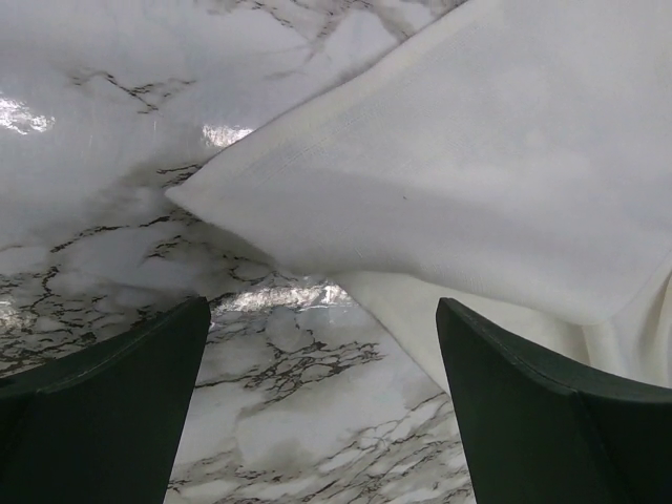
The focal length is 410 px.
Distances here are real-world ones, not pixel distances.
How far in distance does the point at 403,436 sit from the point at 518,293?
0.348ft

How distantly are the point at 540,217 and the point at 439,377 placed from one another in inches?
4.22

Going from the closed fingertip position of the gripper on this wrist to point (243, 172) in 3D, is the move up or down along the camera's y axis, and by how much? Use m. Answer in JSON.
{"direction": "up", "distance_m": 0.049}

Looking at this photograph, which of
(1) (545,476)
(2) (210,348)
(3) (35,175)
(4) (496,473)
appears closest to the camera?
(1) (545,476)

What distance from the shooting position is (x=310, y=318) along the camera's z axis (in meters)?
0.180

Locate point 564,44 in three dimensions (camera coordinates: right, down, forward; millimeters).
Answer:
(113, -106, 204)

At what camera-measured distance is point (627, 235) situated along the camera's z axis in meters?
0.282

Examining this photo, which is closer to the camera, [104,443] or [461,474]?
[104,443]

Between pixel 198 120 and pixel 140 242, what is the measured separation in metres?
0.046

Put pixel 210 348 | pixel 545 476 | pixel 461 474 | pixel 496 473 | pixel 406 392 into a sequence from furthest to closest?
pixel 461 474 → pixel 406 392 → pixel 210 348 → pixel 496 473 → pixel 545 476

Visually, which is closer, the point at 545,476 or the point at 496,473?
the point at 545,476

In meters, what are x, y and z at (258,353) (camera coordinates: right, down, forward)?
(-0.034, 0.041, 0.173)

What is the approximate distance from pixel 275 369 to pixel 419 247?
0.087 metres

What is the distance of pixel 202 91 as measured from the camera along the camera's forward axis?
0.442 feet

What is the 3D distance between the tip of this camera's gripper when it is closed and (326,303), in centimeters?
3.3

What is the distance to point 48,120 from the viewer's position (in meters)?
0.118

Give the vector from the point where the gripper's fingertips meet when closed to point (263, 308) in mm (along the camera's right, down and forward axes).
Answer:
(-25, 2, 19)

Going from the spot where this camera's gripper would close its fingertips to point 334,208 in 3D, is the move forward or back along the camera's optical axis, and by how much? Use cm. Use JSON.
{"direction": "forward", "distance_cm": 2.1}

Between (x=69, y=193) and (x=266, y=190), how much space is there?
63 millimetres

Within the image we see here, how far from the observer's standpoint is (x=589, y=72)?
0.715 ft

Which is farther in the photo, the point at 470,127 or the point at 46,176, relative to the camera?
the point at 470,127

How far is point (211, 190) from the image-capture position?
0.145 metres

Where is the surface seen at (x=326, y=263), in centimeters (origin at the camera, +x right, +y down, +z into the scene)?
(-0.5, 0.3, 17.6)

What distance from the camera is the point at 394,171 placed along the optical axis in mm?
178

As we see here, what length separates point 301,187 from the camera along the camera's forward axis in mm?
161

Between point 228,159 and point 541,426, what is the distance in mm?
123

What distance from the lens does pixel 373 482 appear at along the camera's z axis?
0.232 m
